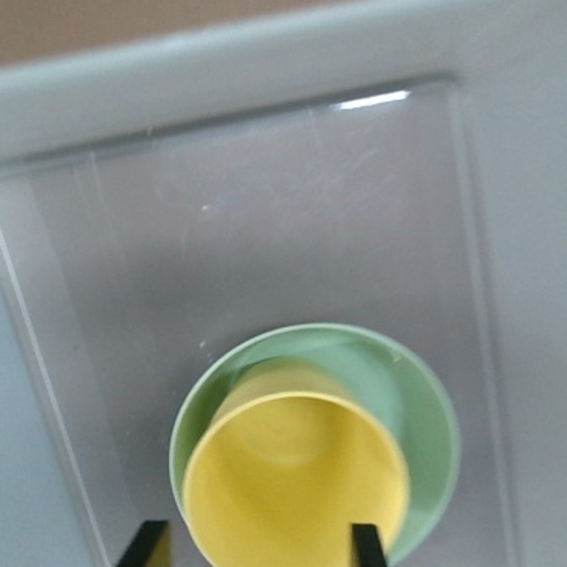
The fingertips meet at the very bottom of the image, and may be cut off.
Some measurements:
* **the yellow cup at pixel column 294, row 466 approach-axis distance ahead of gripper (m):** 0.120
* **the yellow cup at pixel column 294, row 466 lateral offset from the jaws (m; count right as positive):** +0.009
